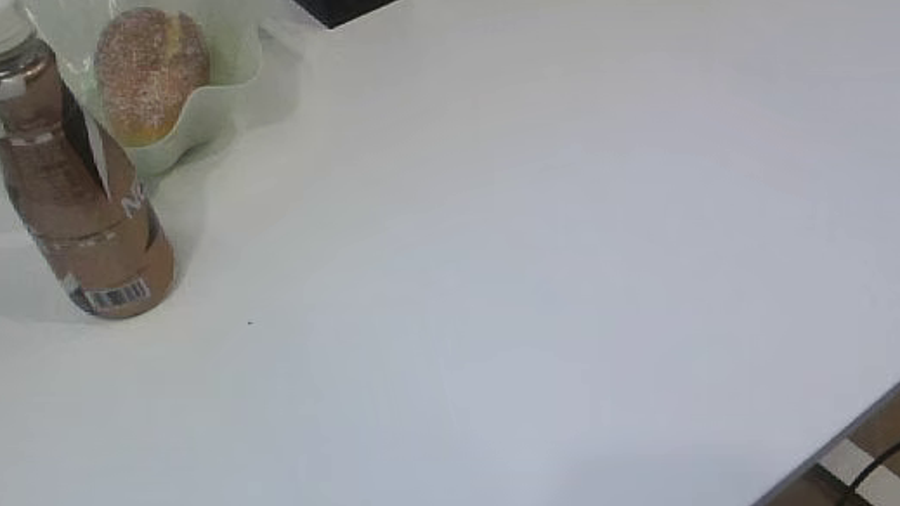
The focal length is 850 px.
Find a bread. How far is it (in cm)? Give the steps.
Location: (151, 52)
Endpoints: (100, 84), (209, 63)
Apparent span = sqrt((209 - 100)**2 + (84 - 63)**2) = 111 px
Real span ~ 6.4 cm
Distance = focal length * real span / apparent span = 850 * 6.4 / 111 = 49.0 cm
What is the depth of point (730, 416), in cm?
39.1
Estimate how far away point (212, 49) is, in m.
0.56
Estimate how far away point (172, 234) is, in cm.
48.8
